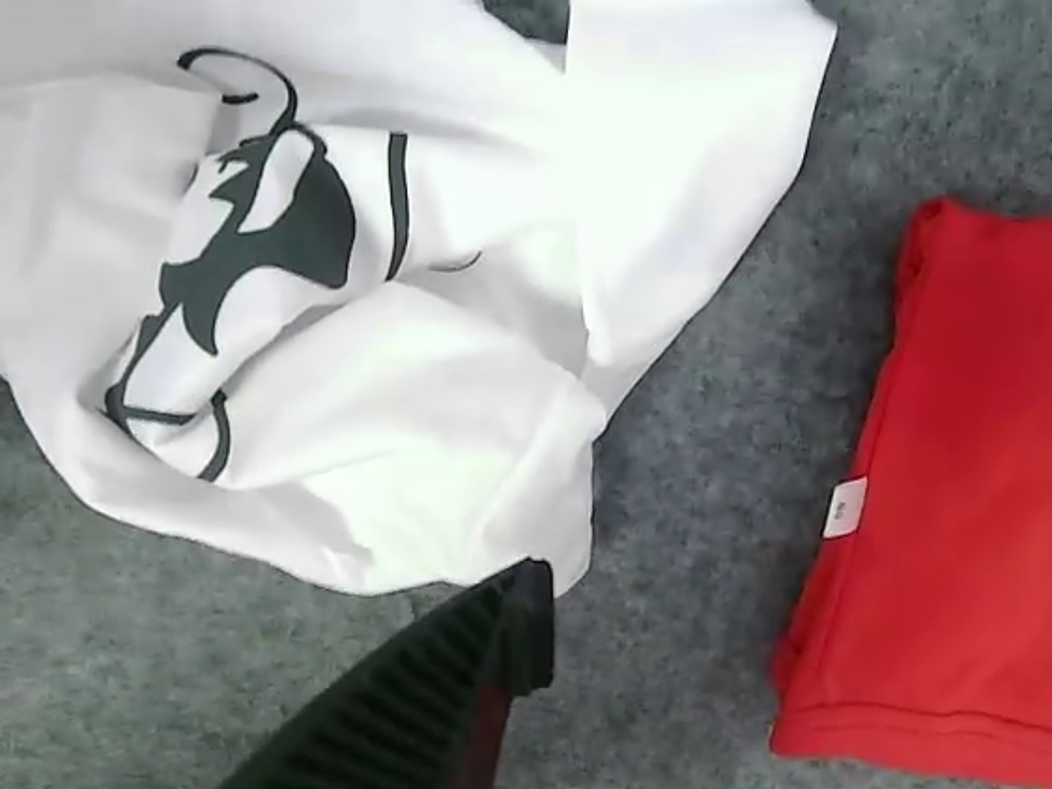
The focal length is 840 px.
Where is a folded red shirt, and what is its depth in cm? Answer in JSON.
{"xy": [1049, 503], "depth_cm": 24.6}
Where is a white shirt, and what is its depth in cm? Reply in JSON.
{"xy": [374, 374], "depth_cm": 19.0}
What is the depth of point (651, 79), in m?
0.20
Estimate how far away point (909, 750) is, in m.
0.26
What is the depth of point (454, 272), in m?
0.23
